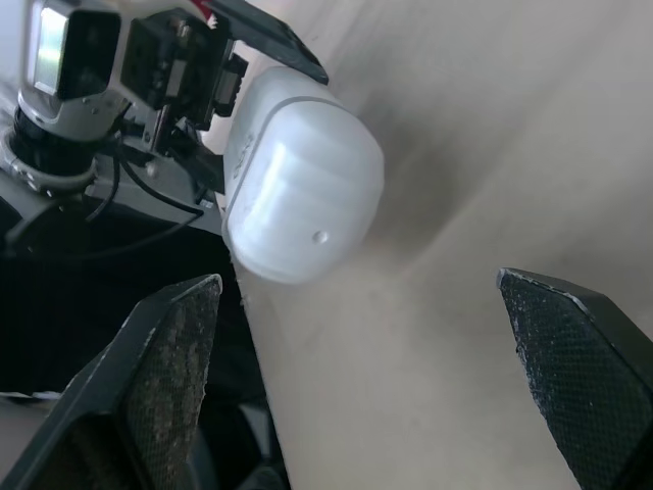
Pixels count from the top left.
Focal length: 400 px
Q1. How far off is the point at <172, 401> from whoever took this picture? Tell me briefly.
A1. 6.9 cm, roughly.

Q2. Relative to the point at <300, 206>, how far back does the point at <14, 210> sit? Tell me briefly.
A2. Roughly 17.0 cm farther from the camera.

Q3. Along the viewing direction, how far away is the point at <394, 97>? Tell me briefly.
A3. Approximately 21.0 cm.

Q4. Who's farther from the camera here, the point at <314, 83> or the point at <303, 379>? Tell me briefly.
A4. The point at <303, 379>, it's more distant.

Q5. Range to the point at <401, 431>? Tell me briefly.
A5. About 15.3 cm.

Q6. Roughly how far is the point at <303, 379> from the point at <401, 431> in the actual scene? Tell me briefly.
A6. About 7.2 cm, straight-line.

